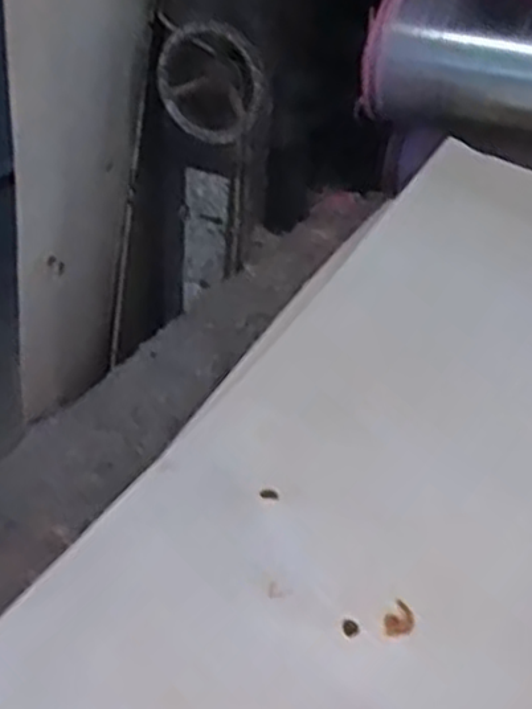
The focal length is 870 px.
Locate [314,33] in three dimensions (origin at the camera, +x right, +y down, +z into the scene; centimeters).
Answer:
(7.4, -50.4, 137.5)

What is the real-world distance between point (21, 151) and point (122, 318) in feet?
1.60

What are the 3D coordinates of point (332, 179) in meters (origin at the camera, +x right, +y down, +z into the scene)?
(0.125, -0.333, 1.661)

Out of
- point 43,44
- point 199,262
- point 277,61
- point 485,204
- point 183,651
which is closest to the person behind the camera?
point 183,651

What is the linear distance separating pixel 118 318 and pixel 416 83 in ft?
2.09

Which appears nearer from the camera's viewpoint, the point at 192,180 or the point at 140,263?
the point at 192,180

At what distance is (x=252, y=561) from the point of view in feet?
2.22

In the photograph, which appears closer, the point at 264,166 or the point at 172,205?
the point at 264,166

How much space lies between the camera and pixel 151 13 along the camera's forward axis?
122.8cm

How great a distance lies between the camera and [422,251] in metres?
1.05

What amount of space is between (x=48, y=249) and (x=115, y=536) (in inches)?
28.44

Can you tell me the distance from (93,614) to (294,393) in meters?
0.33

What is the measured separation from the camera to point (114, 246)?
1.44 m

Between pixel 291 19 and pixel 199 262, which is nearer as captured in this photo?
pixel 291 19

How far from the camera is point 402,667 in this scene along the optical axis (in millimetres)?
622

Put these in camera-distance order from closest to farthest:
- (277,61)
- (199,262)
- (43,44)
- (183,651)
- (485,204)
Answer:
(183,651), (43,44), (485,204), (277,61), (199,262)

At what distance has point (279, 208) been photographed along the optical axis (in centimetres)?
139.3

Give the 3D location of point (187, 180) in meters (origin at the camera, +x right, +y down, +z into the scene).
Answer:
(-0.124, -0.271, 1.349)

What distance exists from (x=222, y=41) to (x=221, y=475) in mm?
651

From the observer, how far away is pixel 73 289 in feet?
4.61

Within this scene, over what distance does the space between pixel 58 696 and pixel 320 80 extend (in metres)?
1.13

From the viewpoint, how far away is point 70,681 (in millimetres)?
564

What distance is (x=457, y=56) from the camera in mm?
1273
